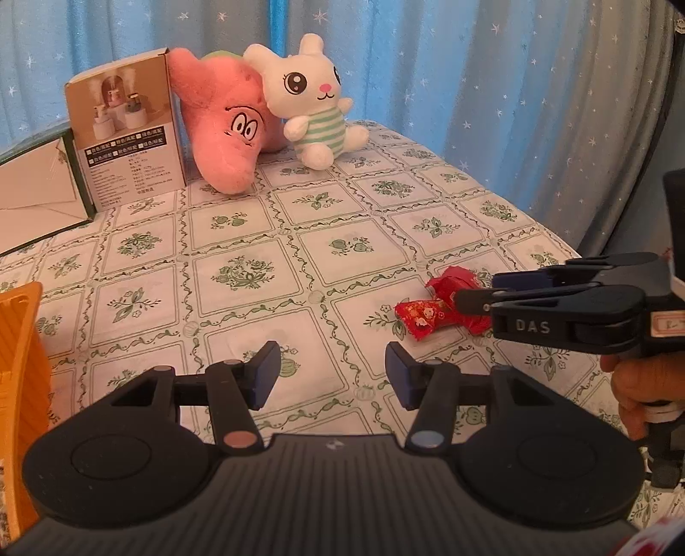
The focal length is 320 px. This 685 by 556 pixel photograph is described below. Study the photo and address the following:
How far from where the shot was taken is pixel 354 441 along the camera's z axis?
0.06m

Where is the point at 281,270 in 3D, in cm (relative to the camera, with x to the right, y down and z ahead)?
(-4.5, 0.0, 26.8)

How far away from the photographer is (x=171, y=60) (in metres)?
0.28

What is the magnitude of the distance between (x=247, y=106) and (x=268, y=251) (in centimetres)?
21.1

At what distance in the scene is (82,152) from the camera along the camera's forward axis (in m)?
0.28

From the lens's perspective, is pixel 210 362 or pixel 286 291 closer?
pixel 210 362

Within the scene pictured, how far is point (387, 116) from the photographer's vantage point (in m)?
0.66

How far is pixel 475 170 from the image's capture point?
29.59 inches

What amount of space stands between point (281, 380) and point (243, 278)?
0.322 feet

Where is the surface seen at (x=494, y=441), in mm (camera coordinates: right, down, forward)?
(34, 36, 54)

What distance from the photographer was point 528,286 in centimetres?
20.3

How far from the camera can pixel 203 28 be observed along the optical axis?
424 mm

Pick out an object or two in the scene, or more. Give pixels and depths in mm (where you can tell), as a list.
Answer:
- pink star plush [227,128]: 351 mm
- white bunny plush [315,98]: 354 mm
- orange tray [19,363]
- printed carton [128,128]: 296 mm
- candy [421,318]: 224 mm
- red packet [456,284]

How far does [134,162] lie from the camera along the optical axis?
0.33 metres

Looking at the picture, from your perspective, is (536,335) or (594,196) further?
(594,196)

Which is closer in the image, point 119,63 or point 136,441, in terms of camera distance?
point 136,441

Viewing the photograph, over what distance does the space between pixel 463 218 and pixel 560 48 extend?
73.4 cm

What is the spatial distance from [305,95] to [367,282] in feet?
0.80
